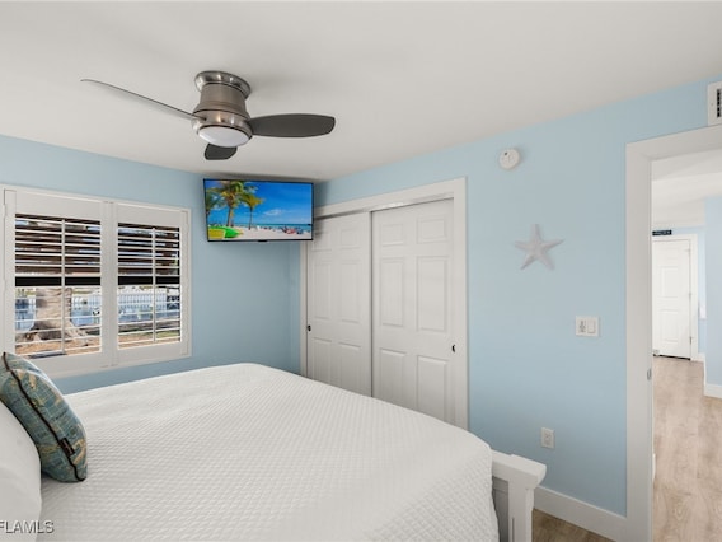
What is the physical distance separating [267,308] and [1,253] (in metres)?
1.96

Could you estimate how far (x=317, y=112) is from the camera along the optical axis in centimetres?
209

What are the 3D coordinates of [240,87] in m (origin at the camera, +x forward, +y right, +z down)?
(1.75, -0.55, -0.85)

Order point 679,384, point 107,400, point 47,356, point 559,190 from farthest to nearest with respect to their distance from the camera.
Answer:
point 679,384 > point 47,356 > point 559,190 > point 107,400

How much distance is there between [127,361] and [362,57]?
2.78m

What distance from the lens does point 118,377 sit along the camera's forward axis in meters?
2.94

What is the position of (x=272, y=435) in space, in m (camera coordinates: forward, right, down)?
(1.45, -0.34, 0.63)

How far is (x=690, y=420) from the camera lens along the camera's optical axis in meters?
3.46

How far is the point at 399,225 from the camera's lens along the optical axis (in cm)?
310

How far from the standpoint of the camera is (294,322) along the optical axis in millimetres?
3973

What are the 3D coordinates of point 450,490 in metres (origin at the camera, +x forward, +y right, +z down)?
(1.18, 0.28, 0.69)

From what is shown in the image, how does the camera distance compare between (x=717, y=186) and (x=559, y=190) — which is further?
(x=717, y=186)

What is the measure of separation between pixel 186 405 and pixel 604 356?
2159 millimetres

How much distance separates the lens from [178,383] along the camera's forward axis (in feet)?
6.84

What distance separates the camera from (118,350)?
2925 millimetres

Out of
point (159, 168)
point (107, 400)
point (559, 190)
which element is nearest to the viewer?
point (107, 400)

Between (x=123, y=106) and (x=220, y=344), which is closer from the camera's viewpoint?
(x=123, y=106)

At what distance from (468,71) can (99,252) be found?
9.16 ft

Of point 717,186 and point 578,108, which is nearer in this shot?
point 578,108

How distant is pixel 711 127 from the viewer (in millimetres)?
1699

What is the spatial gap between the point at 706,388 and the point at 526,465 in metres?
4.38

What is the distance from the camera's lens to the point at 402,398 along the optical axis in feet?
10.1

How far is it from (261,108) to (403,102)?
76cm
